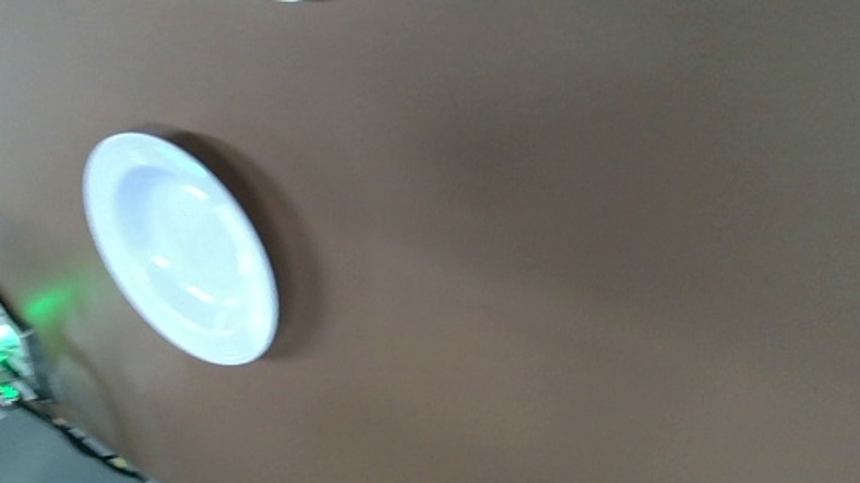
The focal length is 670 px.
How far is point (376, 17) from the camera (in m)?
0.382
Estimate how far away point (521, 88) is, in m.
0.351
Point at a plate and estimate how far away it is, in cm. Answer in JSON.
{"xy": [177, 240], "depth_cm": 59.5}
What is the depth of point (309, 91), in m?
0.437
